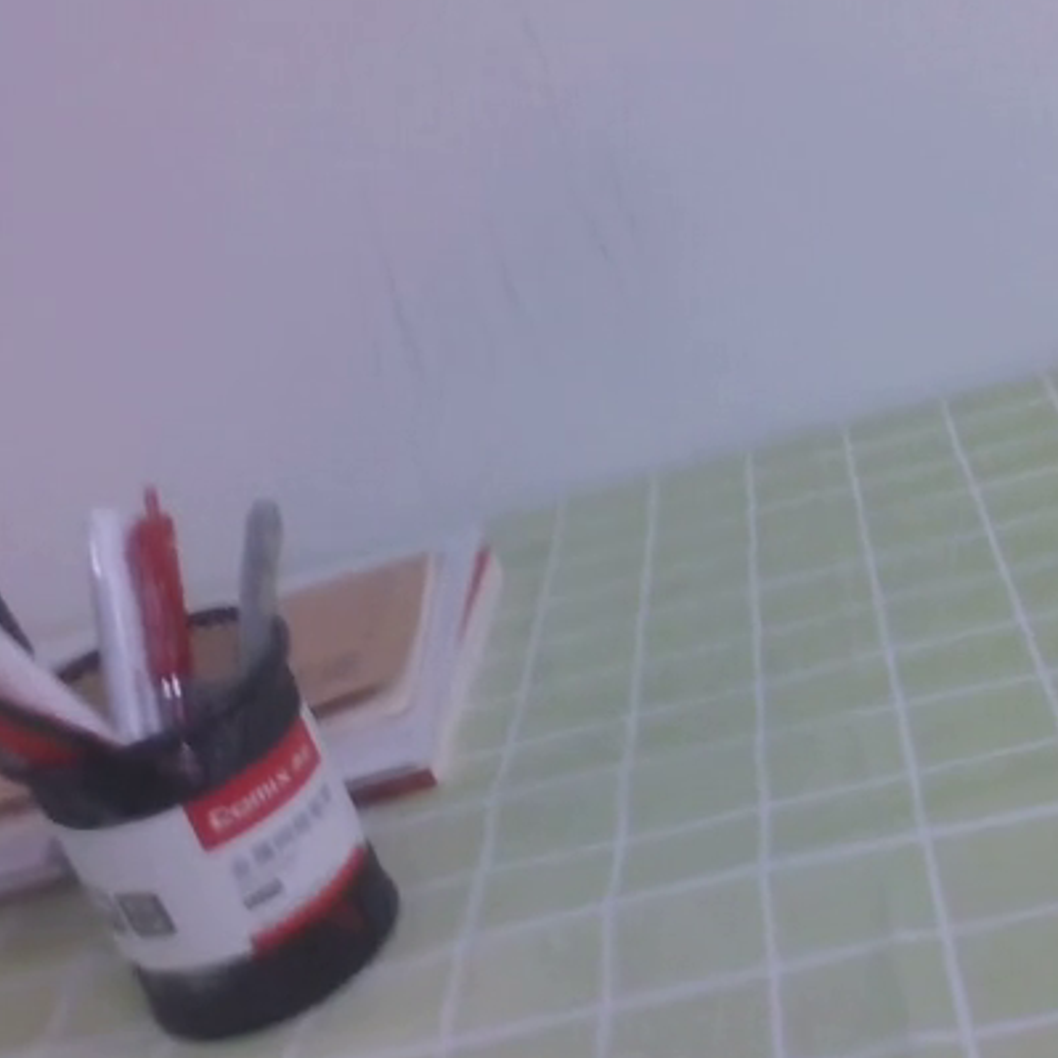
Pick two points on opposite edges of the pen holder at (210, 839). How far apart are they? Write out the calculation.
Real size: about 7.6 cm
Edges: (98, 908), (329, 763)
Apparent size = sqrt((329 - 98)^2 + (908 - 763)^2) = 273 px
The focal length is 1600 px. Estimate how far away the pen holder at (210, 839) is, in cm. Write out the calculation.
Depth = focal length * real size / apparent size = 1600 * 7.6 / 273 = 44.5 cm
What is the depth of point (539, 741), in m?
0.57
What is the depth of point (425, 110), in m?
0.70
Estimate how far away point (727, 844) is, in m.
0.48
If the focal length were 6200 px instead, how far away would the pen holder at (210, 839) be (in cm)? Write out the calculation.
Depth = focal length * real size / apparent size = 6200 * 7.6 / 273 = 172.6 cm
